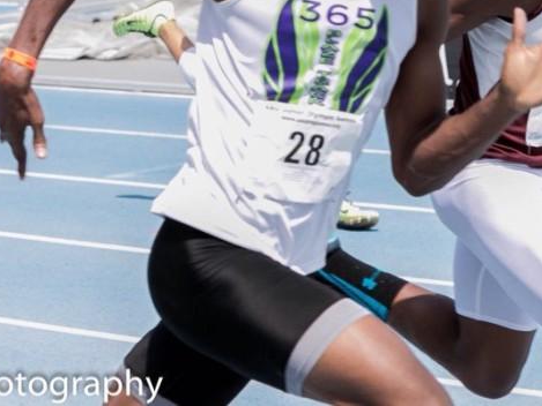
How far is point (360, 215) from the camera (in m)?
8.86
